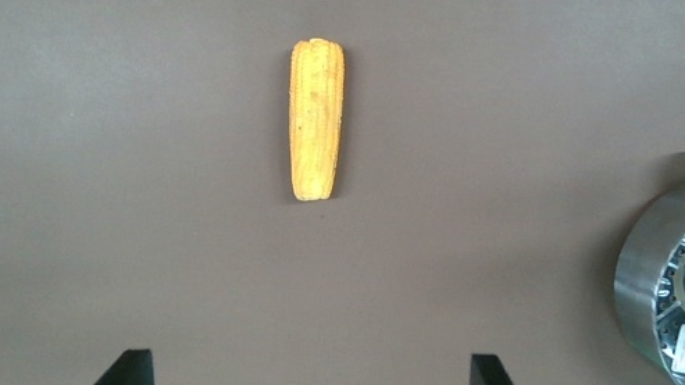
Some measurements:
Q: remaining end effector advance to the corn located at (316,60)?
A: 35.5 centimetres.
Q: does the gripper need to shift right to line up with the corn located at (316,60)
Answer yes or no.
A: No.
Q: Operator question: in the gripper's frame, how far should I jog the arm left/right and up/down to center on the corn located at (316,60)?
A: 2.0 centimetres to the left, 12.2 centimetres up.
